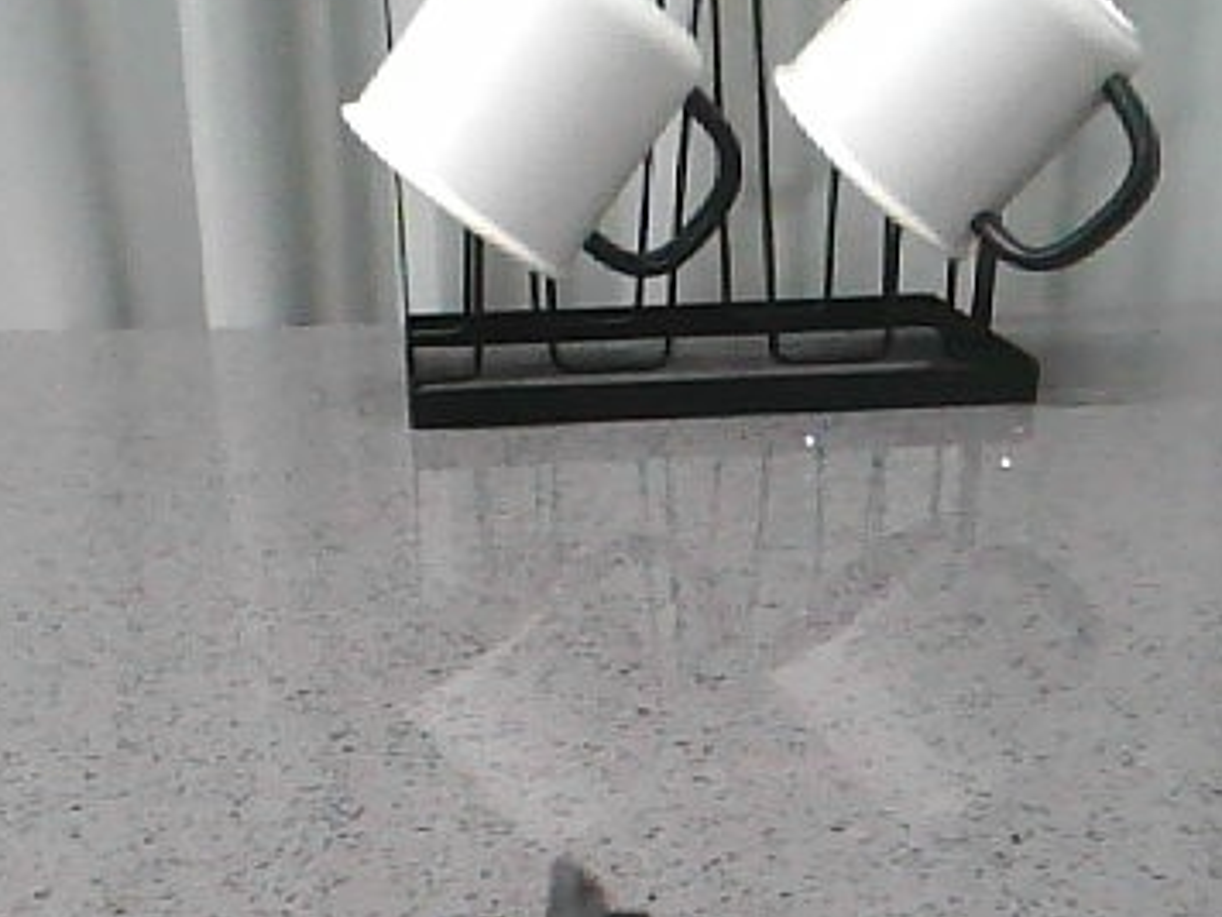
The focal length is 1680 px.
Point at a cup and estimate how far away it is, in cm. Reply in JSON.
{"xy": [533, 80], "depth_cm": 51.7}
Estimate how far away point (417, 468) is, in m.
0.548
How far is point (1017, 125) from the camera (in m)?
0.540
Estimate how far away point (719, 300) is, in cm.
73.5
